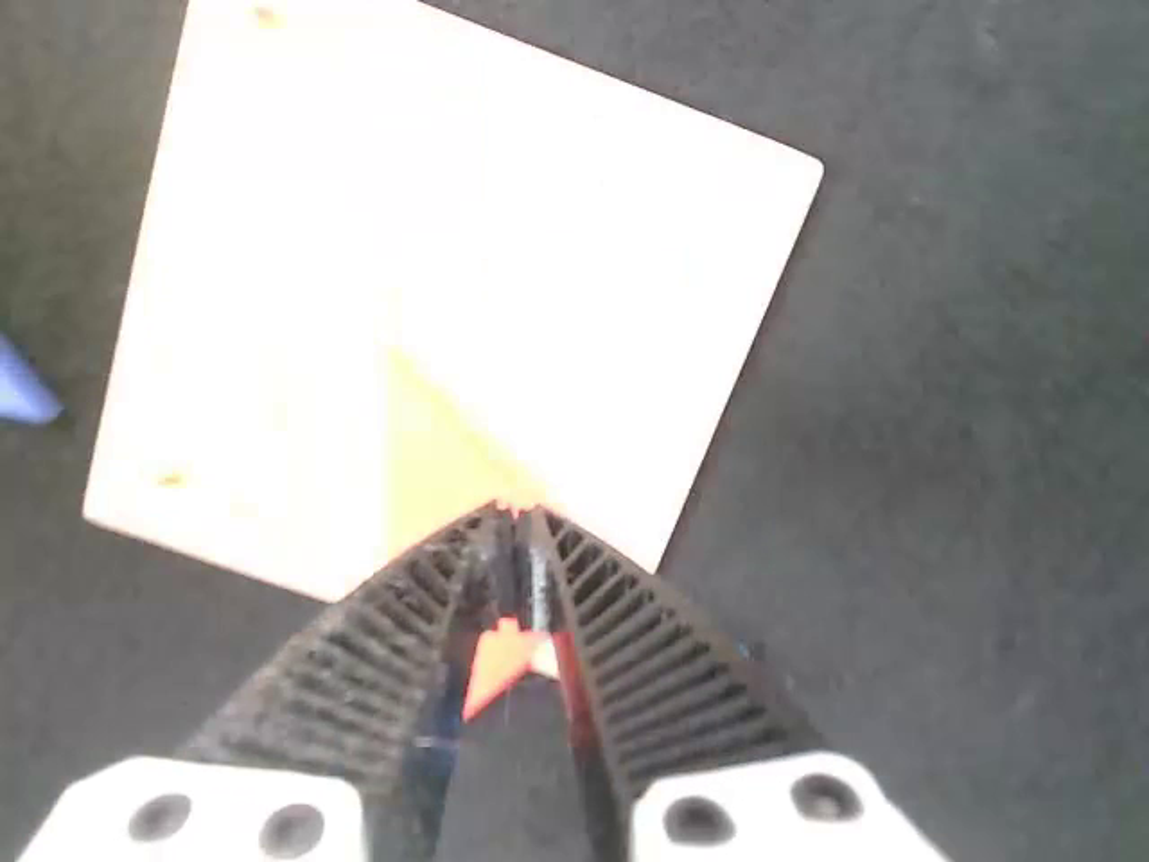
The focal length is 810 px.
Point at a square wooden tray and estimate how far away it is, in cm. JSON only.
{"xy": [451, 270], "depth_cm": 17.3}
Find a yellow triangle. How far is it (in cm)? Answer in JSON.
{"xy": [440, 451], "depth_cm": 18.3}
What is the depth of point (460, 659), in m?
0.106
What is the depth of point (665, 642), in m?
0.098
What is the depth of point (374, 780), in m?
0.080
